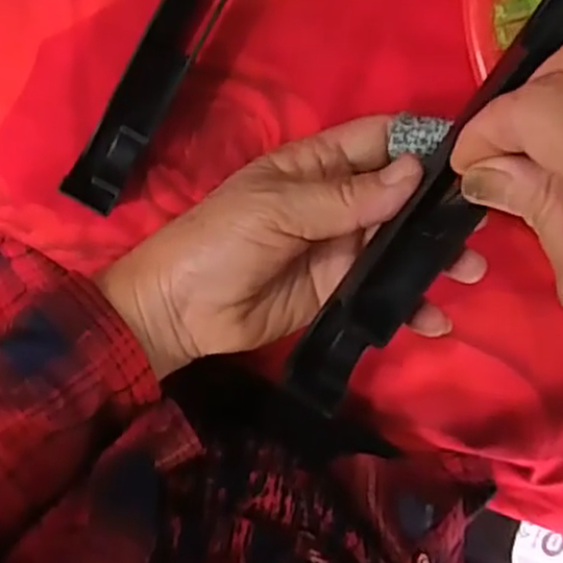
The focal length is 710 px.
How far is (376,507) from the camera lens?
0.383 metres

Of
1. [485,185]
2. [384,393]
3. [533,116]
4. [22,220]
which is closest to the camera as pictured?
[533,116]

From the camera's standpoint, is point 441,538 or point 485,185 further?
point 441,538

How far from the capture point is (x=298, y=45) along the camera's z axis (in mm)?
326

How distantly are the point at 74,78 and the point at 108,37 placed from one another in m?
0.025

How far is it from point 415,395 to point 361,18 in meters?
0.184

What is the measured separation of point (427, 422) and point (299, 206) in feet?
0.484

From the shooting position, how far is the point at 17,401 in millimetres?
279

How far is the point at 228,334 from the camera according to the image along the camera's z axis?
11.98 inches

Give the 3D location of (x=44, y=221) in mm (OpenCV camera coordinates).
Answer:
(-110, -28, 320)

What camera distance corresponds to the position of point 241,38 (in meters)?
0.320

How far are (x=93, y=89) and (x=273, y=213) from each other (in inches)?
4.32

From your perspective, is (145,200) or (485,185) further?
(145,200)

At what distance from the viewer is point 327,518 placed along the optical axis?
0.359m

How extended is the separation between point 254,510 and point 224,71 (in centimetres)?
20.8

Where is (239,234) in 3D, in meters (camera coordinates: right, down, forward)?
(-0.017, -0.019, 0.279)

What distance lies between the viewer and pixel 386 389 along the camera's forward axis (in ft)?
1.196

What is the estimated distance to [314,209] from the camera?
0.280 meters

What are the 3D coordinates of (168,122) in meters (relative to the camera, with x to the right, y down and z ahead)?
(-0.052, -0.074, 0.322)

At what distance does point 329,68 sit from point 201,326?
134 mm

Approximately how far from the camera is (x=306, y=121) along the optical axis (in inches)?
13.05

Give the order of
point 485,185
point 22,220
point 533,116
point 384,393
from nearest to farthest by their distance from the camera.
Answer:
point 533,116 < point 485,185 < point 22,220 < point 384,393

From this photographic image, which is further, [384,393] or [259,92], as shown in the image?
[384,393]
